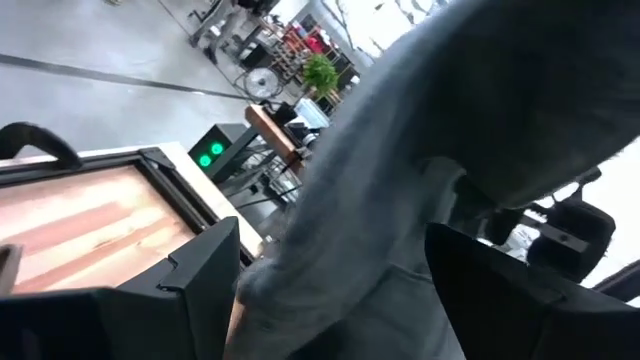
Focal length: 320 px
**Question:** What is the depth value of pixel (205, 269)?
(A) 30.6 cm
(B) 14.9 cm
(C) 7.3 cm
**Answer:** (C)

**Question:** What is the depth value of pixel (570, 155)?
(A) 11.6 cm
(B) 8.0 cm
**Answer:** (A)

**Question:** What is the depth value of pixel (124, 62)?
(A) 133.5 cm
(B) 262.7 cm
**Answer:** (B)

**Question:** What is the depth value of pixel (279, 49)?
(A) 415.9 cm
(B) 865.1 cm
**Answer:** (A)

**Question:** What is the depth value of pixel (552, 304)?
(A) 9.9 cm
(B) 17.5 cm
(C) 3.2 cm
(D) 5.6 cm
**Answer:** (D)

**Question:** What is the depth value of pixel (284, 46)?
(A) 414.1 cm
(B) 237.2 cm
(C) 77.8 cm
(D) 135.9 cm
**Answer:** (A)

